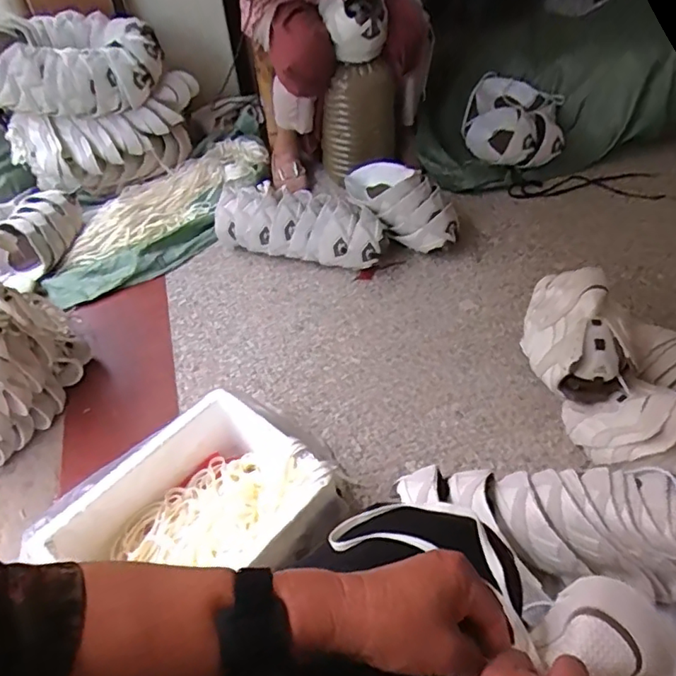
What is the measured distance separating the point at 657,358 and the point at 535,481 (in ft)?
1.030

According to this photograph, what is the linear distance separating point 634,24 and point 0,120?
1.721 meters

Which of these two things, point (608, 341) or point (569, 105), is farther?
point (569, 105)

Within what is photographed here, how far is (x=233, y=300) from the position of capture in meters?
1.271

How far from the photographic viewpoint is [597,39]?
1487 millimetres

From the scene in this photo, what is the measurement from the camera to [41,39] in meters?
1.567

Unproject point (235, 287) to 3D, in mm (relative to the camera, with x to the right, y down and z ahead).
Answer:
(-238, -117, 1302)

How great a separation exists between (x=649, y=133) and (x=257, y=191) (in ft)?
3.342

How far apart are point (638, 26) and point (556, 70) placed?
206 mm

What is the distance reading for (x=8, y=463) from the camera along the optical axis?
3.425 ft

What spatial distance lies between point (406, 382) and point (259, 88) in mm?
1016

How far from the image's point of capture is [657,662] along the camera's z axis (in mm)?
358

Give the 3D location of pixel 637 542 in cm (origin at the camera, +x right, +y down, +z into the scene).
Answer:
(38.9, 26.5, 73.0)

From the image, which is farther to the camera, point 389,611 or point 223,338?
point 223,338

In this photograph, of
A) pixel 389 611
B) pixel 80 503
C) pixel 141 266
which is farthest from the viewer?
pixel 141 266

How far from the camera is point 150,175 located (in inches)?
60.17

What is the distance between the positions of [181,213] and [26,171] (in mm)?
493

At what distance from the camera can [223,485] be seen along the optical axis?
86.4 cm

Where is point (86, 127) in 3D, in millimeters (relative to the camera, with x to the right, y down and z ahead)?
(-644, -539, 1441)

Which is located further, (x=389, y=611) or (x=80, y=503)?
(x=80, y=503)

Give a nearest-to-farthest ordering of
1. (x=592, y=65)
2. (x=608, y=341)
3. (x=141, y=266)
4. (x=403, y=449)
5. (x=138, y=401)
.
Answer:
(x=608, y=341) → (x=403, y=449) → (x=138, y=401) → (x=141, y=266) → (x=592, y=65)

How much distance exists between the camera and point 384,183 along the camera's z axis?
52.12 inches

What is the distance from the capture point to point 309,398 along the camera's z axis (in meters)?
1.067
